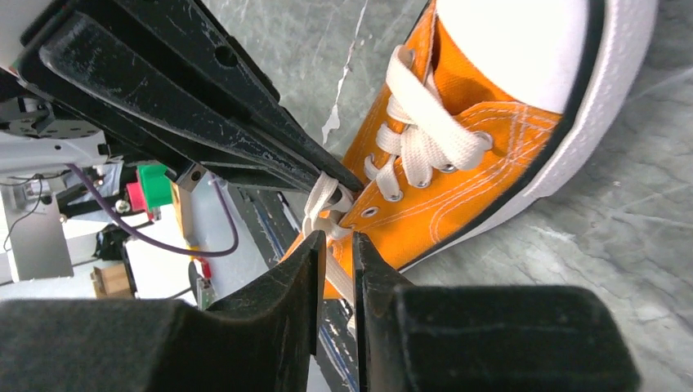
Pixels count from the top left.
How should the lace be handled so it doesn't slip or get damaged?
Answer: Pinch it firmly and pull it slowly, without yanking it against the eyelets.
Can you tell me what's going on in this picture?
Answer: Black robotic gripper fingers are at the white laces of an orange canvas sneaker lying on a grey surface, with assorted equipment in the background.
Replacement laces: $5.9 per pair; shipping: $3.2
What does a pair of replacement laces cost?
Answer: $5.9 per pair
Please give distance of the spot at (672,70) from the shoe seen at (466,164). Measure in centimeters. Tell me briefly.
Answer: roughly 7.1 cm
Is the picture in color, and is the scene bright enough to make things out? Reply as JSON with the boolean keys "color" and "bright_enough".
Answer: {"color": true, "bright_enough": true}
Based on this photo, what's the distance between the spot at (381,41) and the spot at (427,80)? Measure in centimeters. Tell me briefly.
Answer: Somewhere around 9.7 cm.
